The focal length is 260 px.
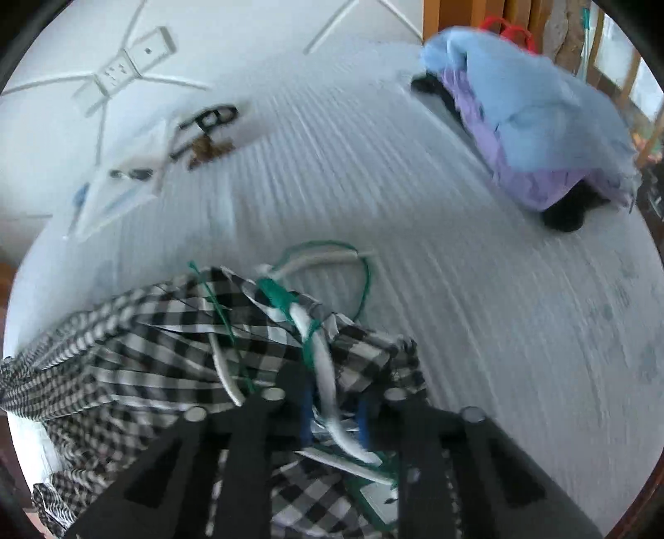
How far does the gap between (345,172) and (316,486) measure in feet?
0.716

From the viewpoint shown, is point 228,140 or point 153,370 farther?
point 228,140

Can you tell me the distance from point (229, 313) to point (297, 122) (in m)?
0.208

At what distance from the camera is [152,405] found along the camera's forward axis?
0.125 m

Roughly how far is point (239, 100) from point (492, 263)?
36.1cm

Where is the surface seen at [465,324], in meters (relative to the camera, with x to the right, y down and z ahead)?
(0.083, 0.026, 0.141)

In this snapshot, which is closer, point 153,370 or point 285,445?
point 285,445

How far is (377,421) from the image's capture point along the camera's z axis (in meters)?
0.076

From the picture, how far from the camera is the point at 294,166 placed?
20.3 centimetres

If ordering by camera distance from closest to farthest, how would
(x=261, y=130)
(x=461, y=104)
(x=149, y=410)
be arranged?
(x=149, y=410), (x=461, y=104), (x=261, y=130)

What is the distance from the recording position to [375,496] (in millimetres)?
106

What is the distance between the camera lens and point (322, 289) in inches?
6.31

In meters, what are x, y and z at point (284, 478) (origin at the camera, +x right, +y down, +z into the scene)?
(-0.024, 0.105, 0.106)

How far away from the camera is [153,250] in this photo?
19.3 centimetres

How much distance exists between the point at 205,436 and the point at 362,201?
0.564 feet

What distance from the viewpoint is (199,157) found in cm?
22.1

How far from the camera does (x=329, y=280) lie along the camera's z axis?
16.2cm

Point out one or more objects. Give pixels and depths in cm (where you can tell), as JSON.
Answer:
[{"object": "thin green cord", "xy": [366, 289]}, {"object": "white drawstring", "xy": [323, 365], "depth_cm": 10.2}]
